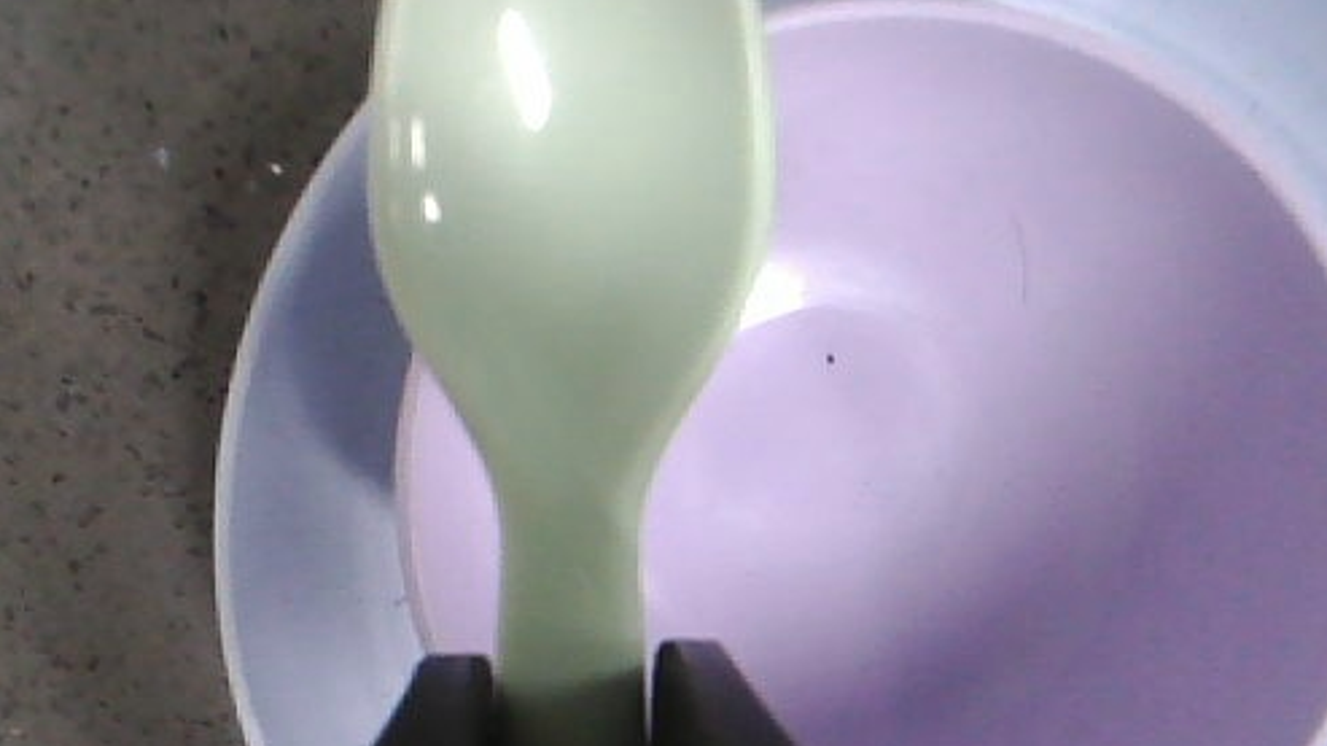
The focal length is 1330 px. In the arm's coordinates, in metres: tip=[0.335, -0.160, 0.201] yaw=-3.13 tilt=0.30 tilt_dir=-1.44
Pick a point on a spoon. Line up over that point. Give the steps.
Spoon: pixel (574, 136)
Spot straight below the gripper: (575, 739)
Error right in the picture ≈ -0.001 m
Error up in the picture ≈ 0.053 m
Picture right, in the arm's axes = (cos(yaw), sin(yaw)) = (cos(-3.13), sin(-3.13)) = (-1.000, -0.012)
Picture up, in the arm's axes = (-sin(yaw), cos(yaw)) = (0.012, -1.000)
Move = error right * picture right + error up * picture up = -0.001 * (-1.000, -0.012) + 0.053 * (0.012, -1.000) = (0.002, -0.053) m
New position = tip + move = (0.335, -0.160) + (0.002, -0.053) = (0.337, -0.213) m
Distance to move = sqrt(0.002^2 + (-0.053)^2) = 0.053 m
Lined up already (within 0.02 m)? 0.053 >= 0.02, so no
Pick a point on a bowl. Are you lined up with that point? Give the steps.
Bowl: pixel (1261, 386)
Spot straight below the gripper: (575, 739)
Error right in the picture ≈ 0.096 m
Error up in the picture ≈ 0.029 m
Picture right, in the arm's axes = (cos(yaw), sin(yaw)) = (cos(-3.13), sin(-3.13)) = (-1.000, -0.012)
Picture up, in the arm's axes = (-sin(yaw), cos(yaw)) = (0.012, -1.000)
Move = error right * picture right + error up * picture up = 0.096 * (-1.000, -0.012) + 0.029 * (0.012, -1.000) = (-0.096, -0.030) m
New position = tip + move = (0.335, -0.160) + (-0.096, -0.030) = (0.239, -0.190) m
Distance to move = sqrt((-0.096)^2 + (-0.030)^2) = 0.101 m
Lined up (within 0.02 m)? 0.101 >= 0.02, so no
